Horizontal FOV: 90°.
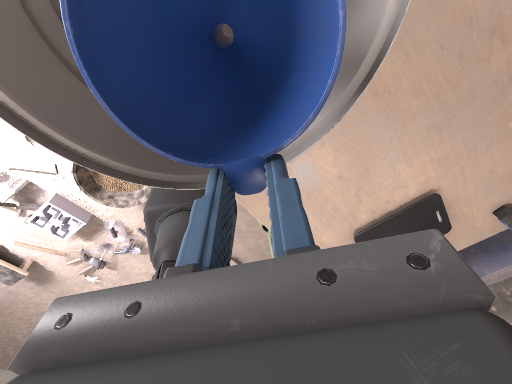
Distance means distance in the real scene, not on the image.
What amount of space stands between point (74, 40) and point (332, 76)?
10.9cm

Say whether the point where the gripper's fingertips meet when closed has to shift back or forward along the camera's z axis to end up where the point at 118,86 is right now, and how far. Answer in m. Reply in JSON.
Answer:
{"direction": "back", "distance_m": 0.028}

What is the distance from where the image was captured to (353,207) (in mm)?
605

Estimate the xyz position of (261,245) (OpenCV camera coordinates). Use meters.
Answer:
(0.042, 0.412, 1.970)

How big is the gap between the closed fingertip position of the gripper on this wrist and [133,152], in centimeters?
12.2

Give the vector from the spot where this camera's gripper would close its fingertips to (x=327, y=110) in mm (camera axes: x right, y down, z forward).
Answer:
(59, -53, 44)

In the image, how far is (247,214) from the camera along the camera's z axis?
176.3 centimetres

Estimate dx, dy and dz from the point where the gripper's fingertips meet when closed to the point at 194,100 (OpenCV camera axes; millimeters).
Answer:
(-33, -44, -1)

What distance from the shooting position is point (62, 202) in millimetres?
1495

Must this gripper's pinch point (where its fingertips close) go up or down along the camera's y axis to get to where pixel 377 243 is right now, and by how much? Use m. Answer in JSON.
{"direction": "down", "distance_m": 0.024}

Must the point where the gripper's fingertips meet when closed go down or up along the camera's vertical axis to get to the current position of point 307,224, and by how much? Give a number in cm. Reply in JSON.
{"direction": "down", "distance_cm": 2.3}

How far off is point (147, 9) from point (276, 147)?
3.64 inches

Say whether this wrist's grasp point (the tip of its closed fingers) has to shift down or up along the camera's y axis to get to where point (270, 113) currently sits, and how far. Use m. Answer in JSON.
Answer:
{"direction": "up", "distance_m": 0.034}

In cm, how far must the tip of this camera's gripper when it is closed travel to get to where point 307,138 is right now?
7.8

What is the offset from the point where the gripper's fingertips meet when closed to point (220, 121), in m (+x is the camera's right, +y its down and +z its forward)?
(-0.017, -0.031, -0.002)

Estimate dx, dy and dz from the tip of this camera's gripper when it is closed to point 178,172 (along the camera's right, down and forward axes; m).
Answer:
(-0.062, -0.006, 0.065)

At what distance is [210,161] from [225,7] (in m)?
0.091

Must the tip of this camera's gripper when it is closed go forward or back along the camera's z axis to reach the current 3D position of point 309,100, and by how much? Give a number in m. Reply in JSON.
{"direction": "back", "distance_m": 0.025}

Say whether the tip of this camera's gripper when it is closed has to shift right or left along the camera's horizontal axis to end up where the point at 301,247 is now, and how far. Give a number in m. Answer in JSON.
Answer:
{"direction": "right", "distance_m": 0.019}

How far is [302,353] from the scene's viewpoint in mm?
48
